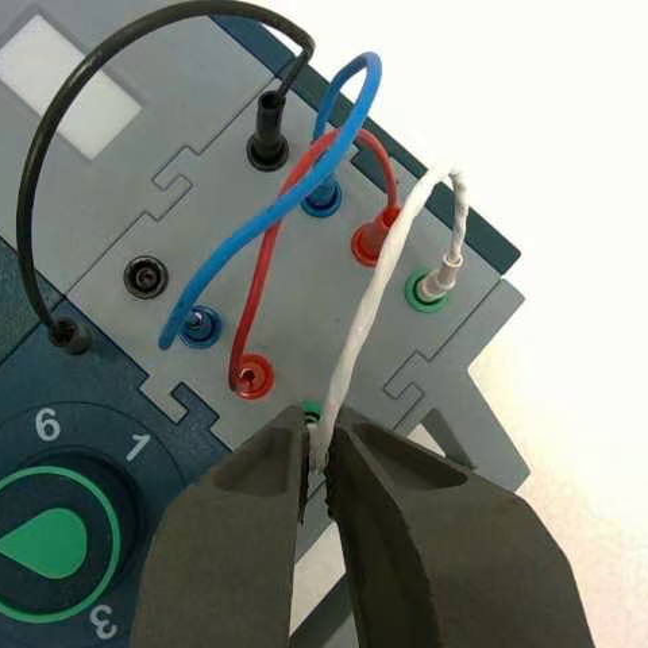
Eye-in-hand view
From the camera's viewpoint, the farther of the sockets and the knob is the sockets.
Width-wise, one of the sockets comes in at 1.4 centimetres.
